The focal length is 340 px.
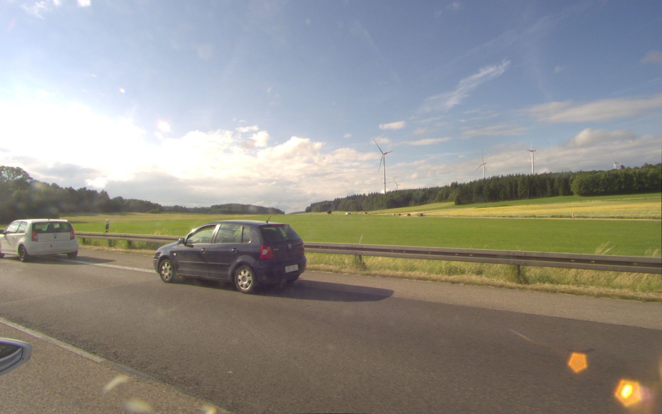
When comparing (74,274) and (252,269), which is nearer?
(252,269)

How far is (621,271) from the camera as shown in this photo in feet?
21.7

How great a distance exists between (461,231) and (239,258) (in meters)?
54.9

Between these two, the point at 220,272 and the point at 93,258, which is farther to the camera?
the point at 93,258

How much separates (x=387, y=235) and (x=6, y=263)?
43931mm

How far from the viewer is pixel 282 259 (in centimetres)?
686

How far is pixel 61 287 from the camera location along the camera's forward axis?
730 cm

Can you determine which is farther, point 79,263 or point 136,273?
point 79,263

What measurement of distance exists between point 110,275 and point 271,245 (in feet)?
17.2

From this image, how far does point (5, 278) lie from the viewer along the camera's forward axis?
8.58m

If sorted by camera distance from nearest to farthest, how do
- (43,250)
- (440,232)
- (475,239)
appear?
(43,250) → (475,239) → (440,232)

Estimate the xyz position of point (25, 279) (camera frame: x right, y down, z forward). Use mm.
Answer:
(-7421, 1548, 8205)

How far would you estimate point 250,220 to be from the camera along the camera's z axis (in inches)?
302

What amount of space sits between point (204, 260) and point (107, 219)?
12733 mm

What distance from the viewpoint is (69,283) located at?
770 cm

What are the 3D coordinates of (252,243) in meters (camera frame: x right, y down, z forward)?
(-1.84, 0.67, 7.95)

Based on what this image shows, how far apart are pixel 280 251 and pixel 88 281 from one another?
5010mm

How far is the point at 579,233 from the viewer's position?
4640 cm

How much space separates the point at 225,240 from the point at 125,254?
8914mm

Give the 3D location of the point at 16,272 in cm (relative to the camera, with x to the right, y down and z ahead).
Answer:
(-877, 157, 941)

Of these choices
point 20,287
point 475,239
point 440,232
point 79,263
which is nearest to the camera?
point 20,287

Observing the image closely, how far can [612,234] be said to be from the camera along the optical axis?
43.1m

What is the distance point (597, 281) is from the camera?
31.4 feet
